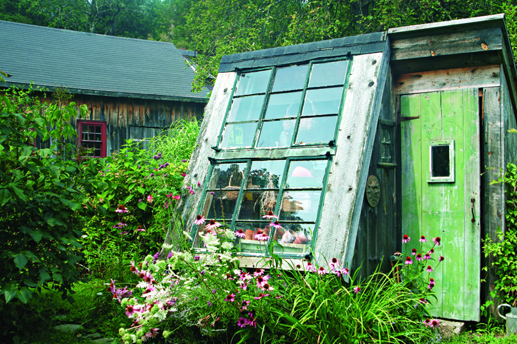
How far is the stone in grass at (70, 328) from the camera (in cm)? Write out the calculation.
Endpoints: (53, 328), (83, 328)
True size ≈ 27.5 cm
Apparent size = 83 - 53 = 30 px
Focal length ≈ 450 px
Depth = focal length · true size / apparent size = 450 · 27.5 / 30 = 412.5 cm
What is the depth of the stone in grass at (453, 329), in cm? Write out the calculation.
Endpoints: (439, 328), (464, 328)
True size ≈ 23.8 cm
Apparent size = 464 - 439 = 25 px
Depth = focal length · true size / apparent size = 450 · 23.8 / 25 = 428.4 cm
